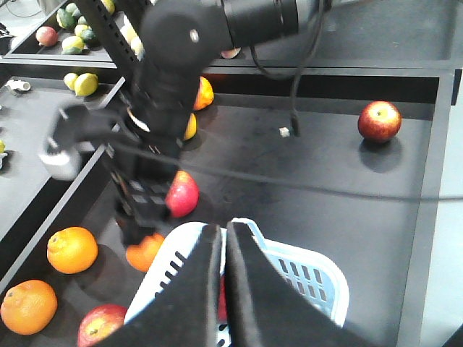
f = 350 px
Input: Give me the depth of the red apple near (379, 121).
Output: 649 mm
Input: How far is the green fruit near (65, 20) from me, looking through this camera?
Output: 1540 mm
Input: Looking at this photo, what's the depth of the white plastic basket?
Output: 479 mm
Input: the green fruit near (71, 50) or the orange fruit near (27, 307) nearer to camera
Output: The orange fruit
